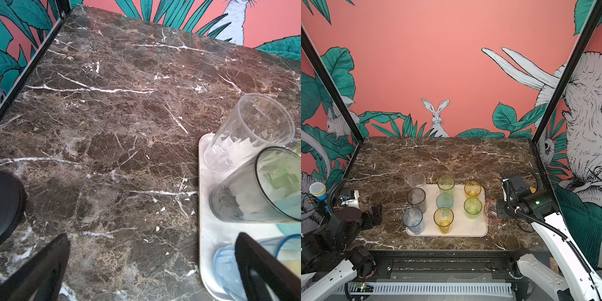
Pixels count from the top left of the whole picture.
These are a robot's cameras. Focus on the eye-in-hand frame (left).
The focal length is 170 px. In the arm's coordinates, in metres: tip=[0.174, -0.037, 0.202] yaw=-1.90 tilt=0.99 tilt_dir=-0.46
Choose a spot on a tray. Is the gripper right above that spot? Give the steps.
Tray: pixel (206, 208)
Going straight down, the gripper lands at: (127, 244)
Gap right in the picture ≈ 0.139 m
Gap up in the picture ≈ 0.055 m
Picture right, in the arm's axes = (cos(yaw), sin(yaw)) = (cos(-1.90), sin(-1.90)) = (-0.323, -0.946)
Picture up, in the arm's axes = (-sin(yaw), cos(yaw)) = (0.946, -0.323)
Move = gap right * picture right + gap up * picture up = 0.139 * (-0.323, -0.946) + 0.055 * (0.946, -0.323) = (0.007, -0.149) m
Target = tip + move = (0.174, -0.037) + (0.007, -0.149) = (0.181, -0.186) m
Length of the move = sqrt(0.007^2 + (-0.149)^2) = 0.149 m
Lined up (within 0.02 m)? 0.149 >= 0.02, so no
